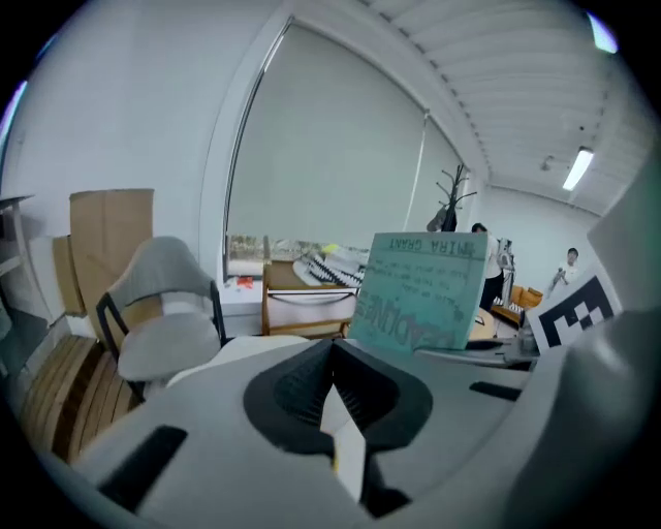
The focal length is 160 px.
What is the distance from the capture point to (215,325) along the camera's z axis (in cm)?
58.2

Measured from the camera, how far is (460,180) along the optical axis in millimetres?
1092

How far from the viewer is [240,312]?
88.3 centimetres

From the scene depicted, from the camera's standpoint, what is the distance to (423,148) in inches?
55.13

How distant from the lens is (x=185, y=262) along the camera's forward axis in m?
0.594

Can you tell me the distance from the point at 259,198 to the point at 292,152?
38.4 cm

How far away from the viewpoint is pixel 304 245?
1.505 m

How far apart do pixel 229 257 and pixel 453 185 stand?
6.510 ft

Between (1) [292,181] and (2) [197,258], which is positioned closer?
(2) [197,258]

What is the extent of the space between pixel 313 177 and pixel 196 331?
1135 millimetres

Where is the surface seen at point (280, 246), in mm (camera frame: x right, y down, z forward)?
(-461, -180, 1417)

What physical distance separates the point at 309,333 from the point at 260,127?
1492 mm

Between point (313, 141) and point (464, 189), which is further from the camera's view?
point (464, 189)

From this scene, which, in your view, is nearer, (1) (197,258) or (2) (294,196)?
(1) (197,258)

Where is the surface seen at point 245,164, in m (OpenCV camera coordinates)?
(-0.518, -0.621, 0.792)

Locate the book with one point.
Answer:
(425, 294)

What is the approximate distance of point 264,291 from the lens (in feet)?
1.998

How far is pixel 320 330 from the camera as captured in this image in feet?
3.990
